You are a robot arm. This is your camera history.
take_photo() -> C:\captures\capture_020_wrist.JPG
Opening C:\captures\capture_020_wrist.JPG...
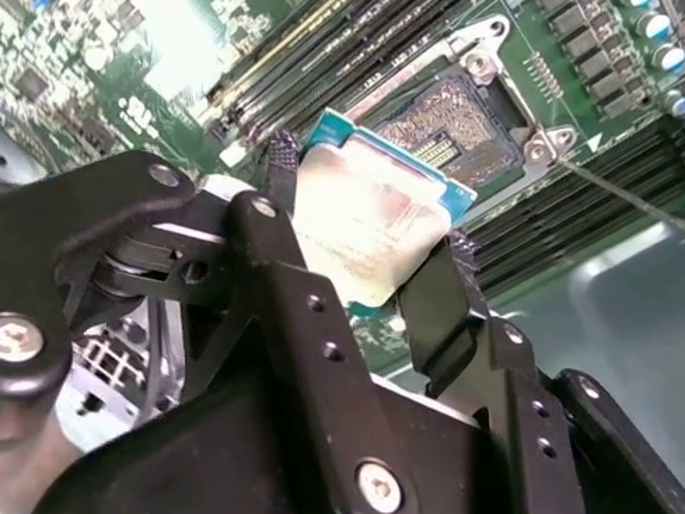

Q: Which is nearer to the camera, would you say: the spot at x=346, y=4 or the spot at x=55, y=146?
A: spot at x=346, y=4
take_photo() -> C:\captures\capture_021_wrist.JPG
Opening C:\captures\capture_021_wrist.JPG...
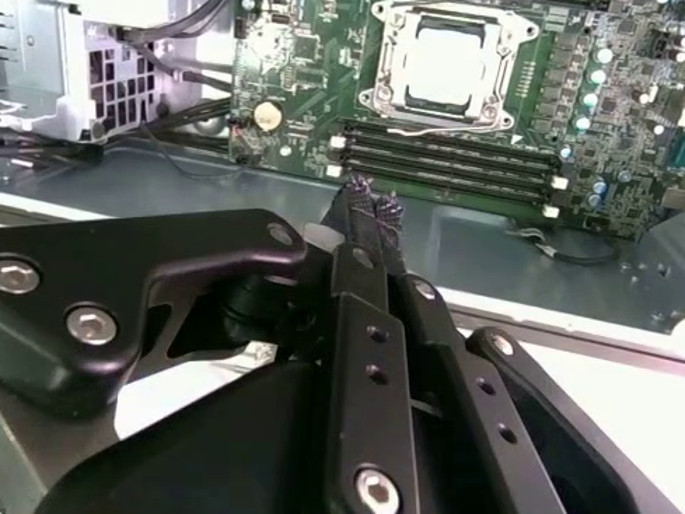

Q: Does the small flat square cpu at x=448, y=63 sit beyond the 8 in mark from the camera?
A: Yes
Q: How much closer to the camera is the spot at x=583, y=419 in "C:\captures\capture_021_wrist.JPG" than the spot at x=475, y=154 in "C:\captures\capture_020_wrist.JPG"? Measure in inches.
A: 5.3
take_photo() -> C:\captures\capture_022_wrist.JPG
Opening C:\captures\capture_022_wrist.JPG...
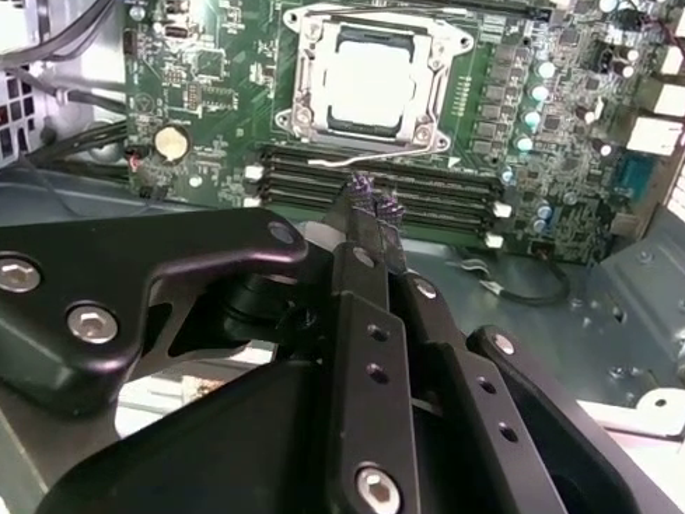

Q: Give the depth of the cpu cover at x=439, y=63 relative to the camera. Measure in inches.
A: 12.0
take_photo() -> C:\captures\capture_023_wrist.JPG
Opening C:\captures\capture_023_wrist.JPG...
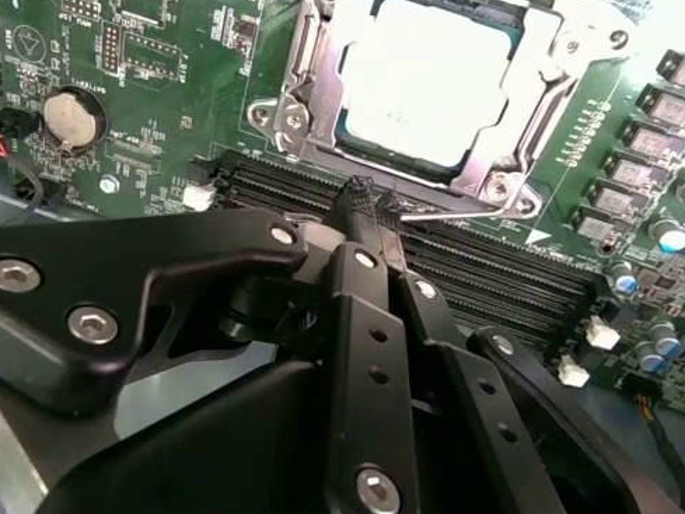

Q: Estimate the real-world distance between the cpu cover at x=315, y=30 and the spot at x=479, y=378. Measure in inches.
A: 4.5
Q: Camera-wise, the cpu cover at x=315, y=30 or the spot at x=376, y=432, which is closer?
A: spot at x=376, y=432
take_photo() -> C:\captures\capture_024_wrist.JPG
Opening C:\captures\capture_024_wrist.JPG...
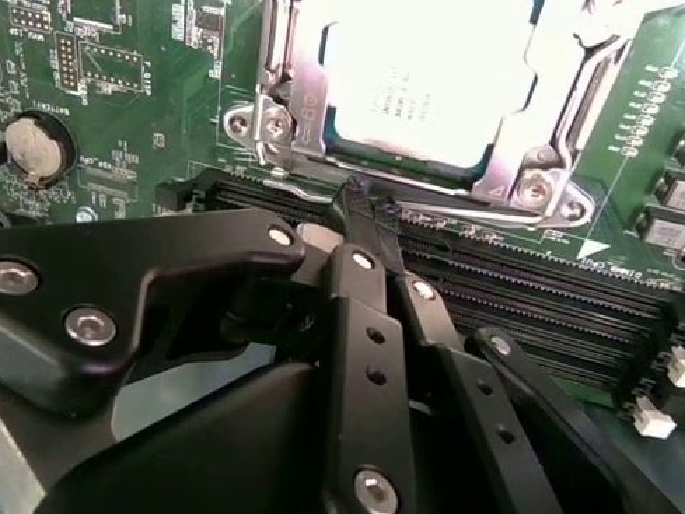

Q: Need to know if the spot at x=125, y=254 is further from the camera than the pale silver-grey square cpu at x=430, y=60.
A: No
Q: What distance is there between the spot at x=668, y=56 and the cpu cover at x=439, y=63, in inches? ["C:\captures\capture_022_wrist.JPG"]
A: 4.5
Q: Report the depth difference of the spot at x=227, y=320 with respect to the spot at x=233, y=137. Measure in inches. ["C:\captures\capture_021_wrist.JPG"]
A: -11.7
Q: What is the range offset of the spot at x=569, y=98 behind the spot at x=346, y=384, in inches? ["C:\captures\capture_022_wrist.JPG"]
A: 9.2
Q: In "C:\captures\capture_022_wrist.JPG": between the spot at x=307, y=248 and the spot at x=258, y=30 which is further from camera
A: spot at x=258, y=30
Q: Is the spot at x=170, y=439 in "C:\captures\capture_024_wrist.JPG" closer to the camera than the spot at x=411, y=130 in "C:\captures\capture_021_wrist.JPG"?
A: Yes
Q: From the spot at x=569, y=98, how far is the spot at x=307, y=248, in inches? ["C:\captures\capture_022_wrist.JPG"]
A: 9.8
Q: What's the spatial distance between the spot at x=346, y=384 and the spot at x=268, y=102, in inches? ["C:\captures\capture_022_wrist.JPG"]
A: 10.7
